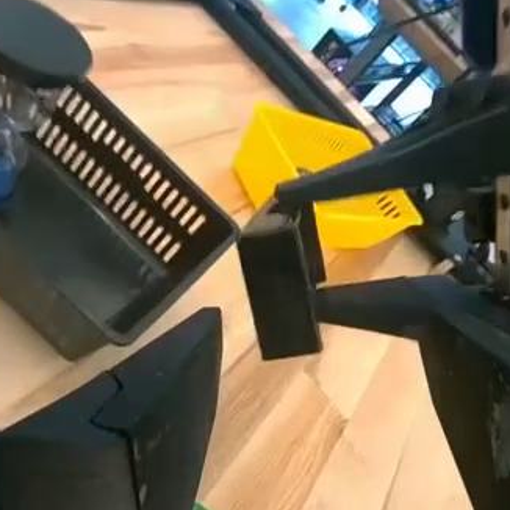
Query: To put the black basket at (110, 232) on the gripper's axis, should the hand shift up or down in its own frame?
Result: down
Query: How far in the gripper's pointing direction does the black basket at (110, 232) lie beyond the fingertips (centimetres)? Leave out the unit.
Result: 18.1
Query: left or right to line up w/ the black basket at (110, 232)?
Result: left
